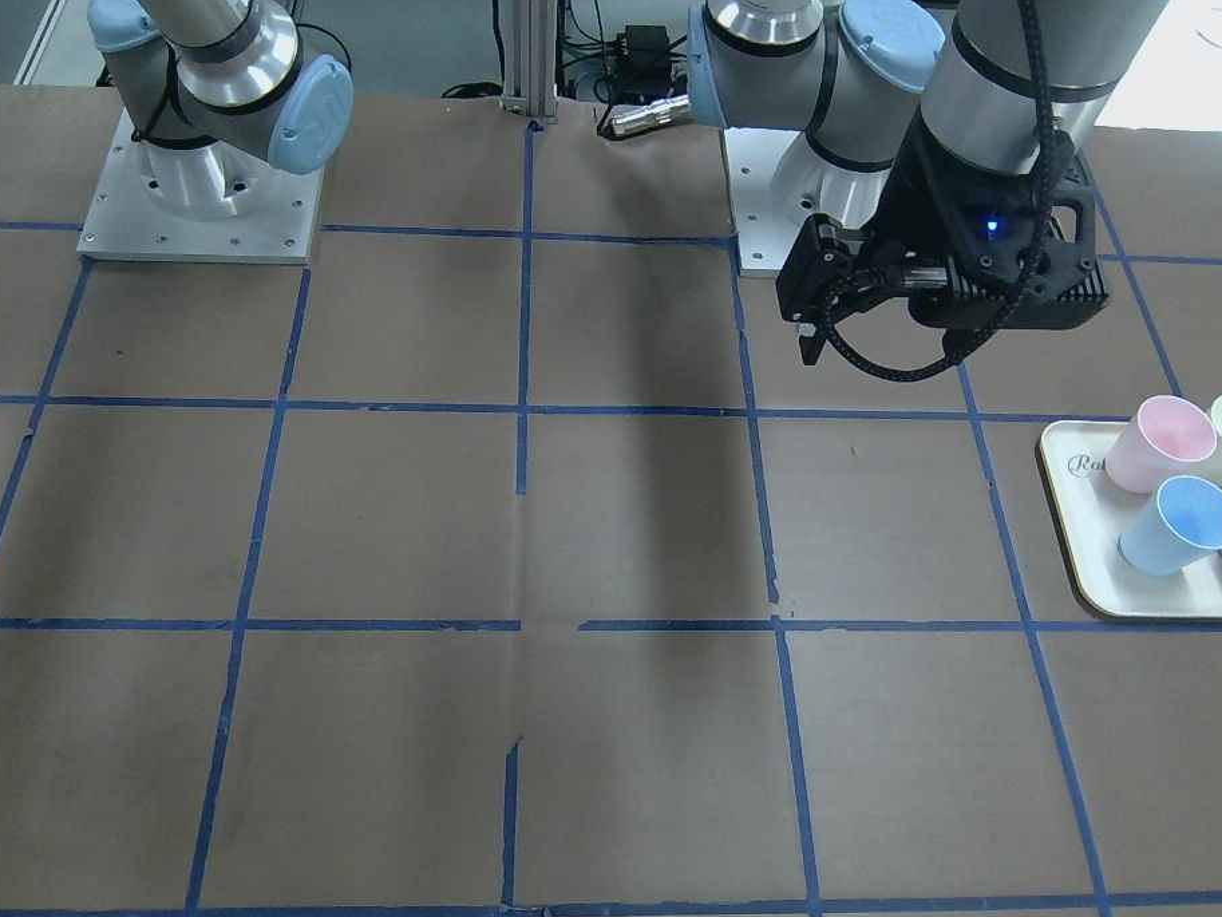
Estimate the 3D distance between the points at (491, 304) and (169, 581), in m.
0.44
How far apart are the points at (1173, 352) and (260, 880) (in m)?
1.07
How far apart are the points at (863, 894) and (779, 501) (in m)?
0.36
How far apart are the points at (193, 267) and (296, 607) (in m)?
0.44
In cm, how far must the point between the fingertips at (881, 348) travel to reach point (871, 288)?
8.2
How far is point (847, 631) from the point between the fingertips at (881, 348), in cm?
36.5
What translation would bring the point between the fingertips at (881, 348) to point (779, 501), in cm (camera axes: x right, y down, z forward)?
0.7, 10.1, 35.2
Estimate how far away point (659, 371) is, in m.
1.00
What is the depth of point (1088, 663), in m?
0.86
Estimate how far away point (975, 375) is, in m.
1.02
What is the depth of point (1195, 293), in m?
1.10
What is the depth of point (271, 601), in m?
0.86
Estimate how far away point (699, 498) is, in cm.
93.1
